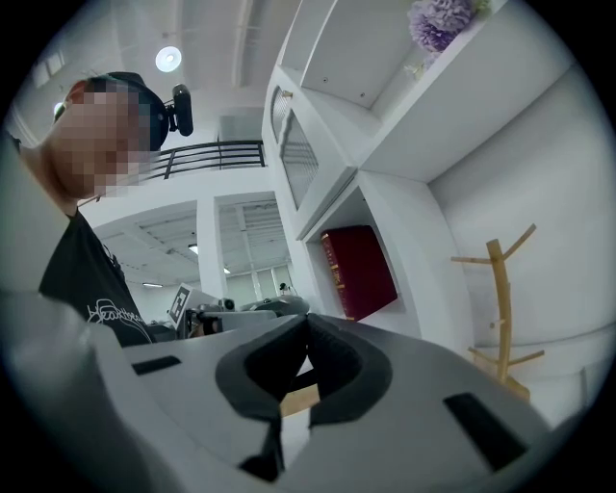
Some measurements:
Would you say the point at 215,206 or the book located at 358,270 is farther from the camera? point at 215,206
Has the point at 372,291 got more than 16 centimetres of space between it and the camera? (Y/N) Y.
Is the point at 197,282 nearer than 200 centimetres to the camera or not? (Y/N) N.
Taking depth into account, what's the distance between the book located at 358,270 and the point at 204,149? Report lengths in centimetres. 299.1
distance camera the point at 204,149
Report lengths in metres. 1.904
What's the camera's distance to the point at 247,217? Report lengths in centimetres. 232.4
